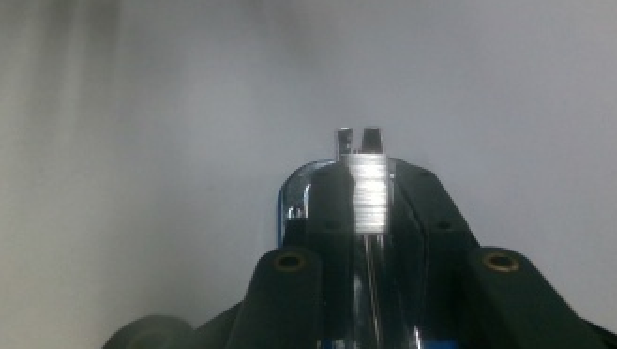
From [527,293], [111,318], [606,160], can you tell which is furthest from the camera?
[606,160]

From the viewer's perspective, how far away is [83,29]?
220 millimetres

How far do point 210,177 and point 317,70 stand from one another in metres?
0.074

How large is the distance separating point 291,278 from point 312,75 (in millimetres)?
147

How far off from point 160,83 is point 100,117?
3.1 centimetres

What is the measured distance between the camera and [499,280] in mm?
61

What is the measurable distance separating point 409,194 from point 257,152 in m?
0.100

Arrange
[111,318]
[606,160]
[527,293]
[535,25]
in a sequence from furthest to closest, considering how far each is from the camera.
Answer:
[535,25] → [606,160] → [111,318] → [527,293]

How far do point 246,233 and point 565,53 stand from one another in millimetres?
181

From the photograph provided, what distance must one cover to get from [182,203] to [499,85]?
153mm

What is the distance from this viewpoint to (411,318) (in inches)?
3.09

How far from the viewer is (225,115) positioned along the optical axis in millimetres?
186

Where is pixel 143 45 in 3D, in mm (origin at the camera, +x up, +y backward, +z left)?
(65, -212, 84)

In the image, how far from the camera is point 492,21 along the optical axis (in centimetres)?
21.3

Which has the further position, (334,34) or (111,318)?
(334,34)

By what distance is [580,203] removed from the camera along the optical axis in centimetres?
15.5

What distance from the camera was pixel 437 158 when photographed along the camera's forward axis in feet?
0.557

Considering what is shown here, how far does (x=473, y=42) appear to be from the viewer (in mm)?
206

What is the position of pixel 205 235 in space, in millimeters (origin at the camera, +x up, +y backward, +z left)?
(-23, -156, 39)

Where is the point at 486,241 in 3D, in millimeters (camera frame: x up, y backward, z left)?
(-25, -150, -67)

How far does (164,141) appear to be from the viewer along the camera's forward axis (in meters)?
0.180

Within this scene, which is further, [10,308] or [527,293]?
[10,308]
